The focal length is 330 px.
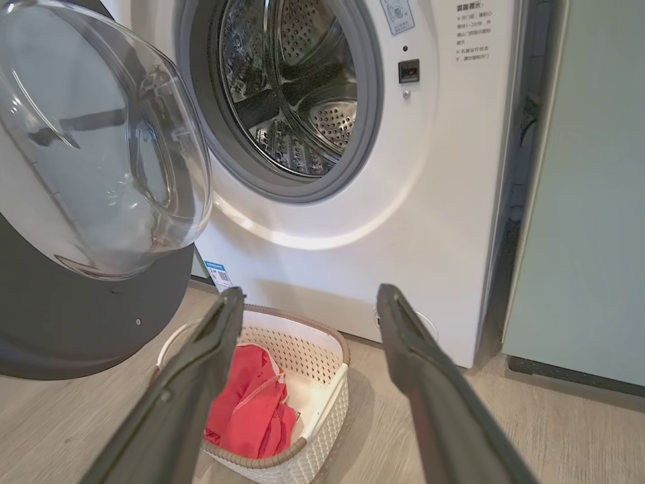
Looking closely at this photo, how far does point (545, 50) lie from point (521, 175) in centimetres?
13.0

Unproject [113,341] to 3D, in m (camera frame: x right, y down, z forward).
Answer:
(-0.197, 0.094, 0.295)

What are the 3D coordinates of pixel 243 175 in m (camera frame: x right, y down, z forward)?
(-0.137, -0.113, 0.562)

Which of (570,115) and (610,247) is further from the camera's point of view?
(610,247)

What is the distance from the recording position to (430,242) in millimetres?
444

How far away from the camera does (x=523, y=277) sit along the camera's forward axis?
0.418m

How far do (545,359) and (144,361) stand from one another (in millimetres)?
776

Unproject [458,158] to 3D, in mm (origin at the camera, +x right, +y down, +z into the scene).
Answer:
(148, -91, 363)

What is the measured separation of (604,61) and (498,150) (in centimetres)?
10.5

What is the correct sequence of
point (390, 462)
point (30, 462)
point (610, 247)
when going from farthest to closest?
point (30, 462)
point (390, 462)
point (610, 247)

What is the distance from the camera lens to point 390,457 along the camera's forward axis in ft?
1.574

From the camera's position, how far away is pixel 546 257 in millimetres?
389

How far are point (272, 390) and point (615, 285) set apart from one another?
0.464m

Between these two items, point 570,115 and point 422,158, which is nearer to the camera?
point 570,115

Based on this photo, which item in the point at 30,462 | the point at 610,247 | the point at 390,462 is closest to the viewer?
the point at 610,247

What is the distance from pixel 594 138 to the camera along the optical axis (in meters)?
0.303

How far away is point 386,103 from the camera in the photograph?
0.383 m

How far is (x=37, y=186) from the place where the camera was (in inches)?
9.68

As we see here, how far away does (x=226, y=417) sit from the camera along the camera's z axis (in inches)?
18.42

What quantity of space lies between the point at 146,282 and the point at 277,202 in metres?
0.266

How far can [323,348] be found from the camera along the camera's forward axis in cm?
53.8

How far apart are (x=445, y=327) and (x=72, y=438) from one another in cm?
71.7

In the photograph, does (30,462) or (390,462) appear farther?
(30,462)
